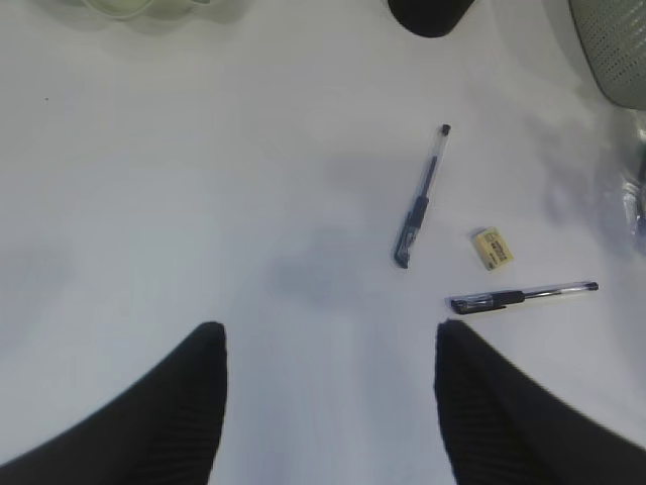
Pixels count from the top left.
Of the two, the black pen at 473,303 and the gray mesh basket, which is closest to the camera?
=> black pen
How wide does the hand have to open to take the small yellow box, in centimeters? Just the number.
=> 2.4
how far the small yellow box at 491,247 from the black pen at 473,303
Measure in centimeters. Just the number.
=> 5.3
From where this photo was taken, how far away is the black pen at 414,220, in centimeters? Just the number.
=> 42.0
